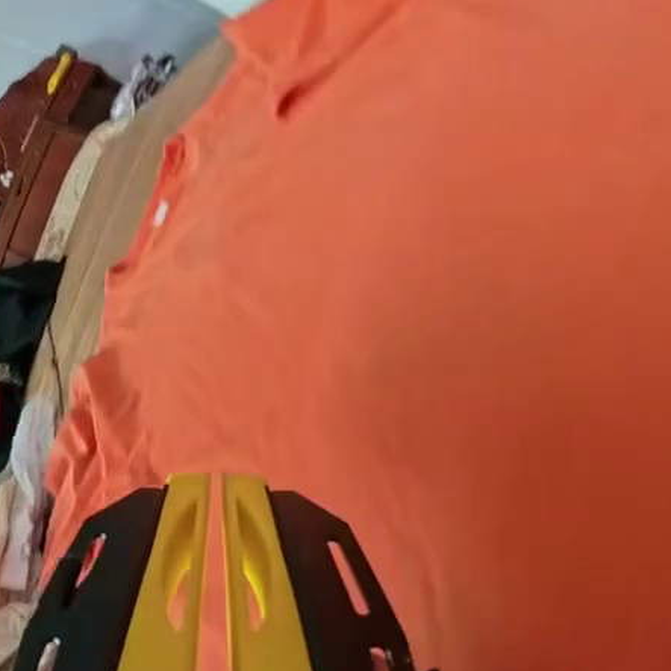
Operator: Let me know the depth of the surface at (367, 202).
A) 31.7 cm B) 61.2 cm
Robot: A
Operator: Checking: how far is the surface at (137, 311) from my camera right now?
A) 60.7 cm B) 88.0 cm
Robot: A
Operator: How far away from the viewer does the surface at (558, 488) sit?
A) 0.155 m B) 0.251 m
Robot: A
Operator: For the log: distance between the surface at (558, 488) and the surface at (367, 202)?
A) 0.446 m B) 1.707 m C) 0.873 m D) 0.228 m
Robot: D
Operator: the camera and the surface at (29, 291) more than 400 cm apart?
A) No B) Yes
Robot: A
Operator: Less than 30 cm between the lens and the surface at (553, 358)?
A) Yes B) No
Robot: A
